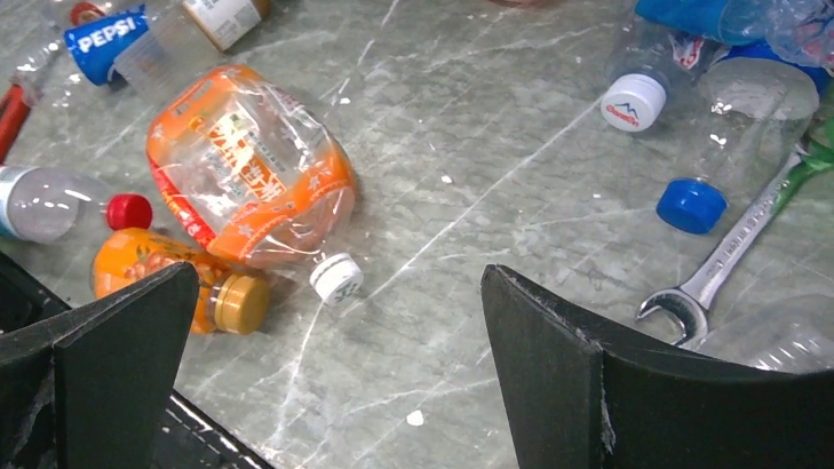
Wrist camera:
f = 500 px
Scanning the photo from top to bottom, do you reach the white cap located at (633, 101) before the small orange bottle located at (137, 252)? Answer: yes
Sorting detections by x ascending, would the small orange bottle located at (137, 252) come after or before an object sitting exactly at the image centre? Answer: before
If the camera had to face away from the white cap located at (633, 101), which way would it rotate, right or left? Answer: left
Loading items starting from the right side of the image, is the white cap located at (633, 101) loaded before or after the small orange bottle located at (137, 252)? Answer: before
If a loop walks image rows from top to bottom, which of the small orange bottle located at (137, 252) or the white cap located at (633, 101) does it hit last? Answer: the small orange bottle
